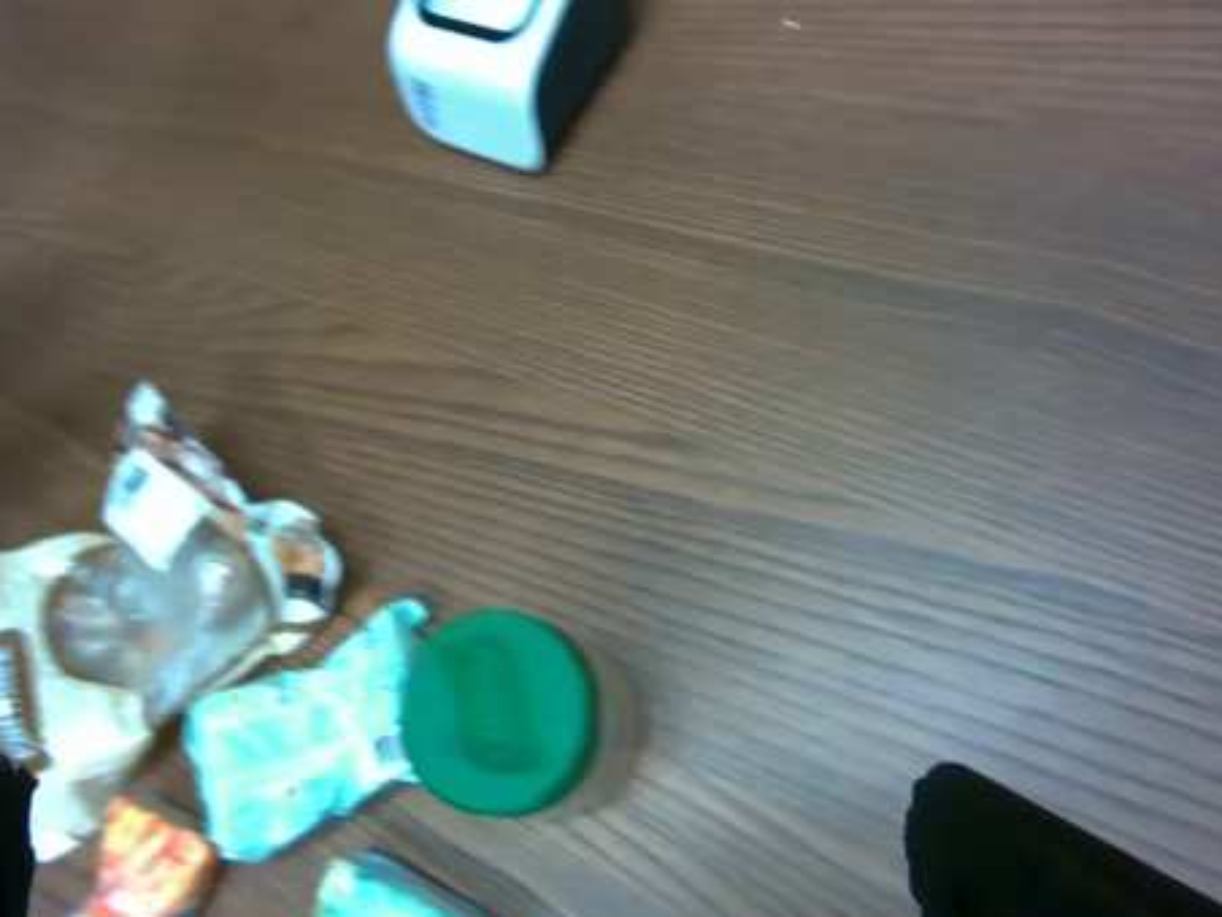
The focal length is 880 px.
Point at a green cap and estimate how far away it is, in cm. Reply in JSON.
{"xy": [501, 699], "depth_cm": 28.3}
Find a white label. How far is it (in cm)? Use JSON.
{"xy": [152, 512], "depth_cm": 40.5}
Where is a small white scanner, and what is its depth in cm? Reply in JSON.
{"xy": [501, 63], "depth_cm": 40.3}
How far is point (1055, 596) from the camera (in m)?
0.309
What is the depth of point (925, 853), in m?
0.094
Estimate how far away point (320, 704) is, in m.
0.376
